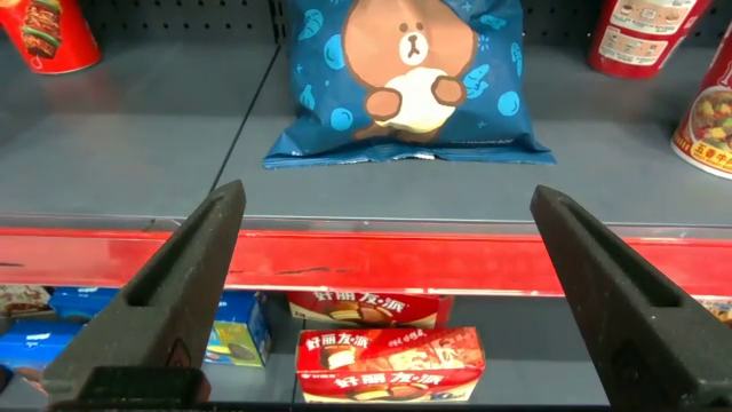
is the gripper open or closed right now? it's open
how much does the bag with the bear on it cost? can't tell from the photo
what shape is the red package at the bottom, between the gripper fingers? it's a rectangular box.
Distance of the red strip near x=378, y=262 relative to the spot at x=477, y=307? 0.410 m
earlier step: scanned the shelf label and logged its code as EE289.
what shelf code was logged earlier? the shelf code logged earlier was EE289.
Relative to the camera, is the spot at x=109, y=22 nearer than the red strip near x=378, y=262? no
